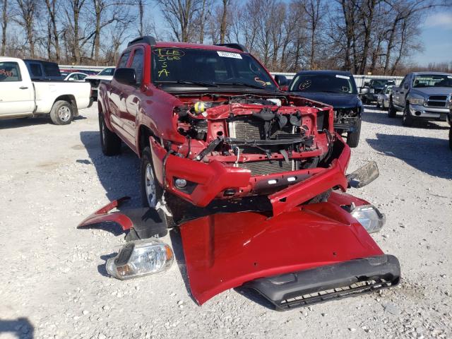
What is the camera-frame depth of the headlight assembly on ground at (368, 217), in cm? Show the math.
Edge pixels: (356, 206), (379, 231)
True size across the line of sight ≈ 34.9 cm
Size in pixels = √((379 − 356)² + (231 − 206)²) = 34 px
Focal length ≈ 390 px
Distance = focal length × true size ÷ size in pixels = 390 × 34.9 ÷ 34 = 400.3 cm
